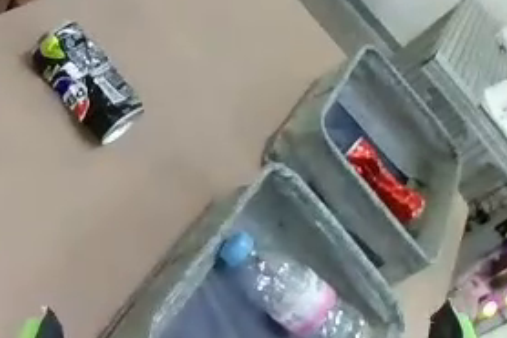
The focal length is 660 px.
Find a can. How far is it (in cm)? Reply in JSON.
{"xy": [75, 66], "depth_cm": 58.5}
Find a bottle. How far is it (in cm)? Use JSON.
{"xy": [281, 285], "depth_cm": 58.8}
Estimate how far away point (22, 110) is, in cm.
56.5
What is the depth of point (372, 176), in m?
0.796
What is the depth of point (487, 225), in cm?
201.9
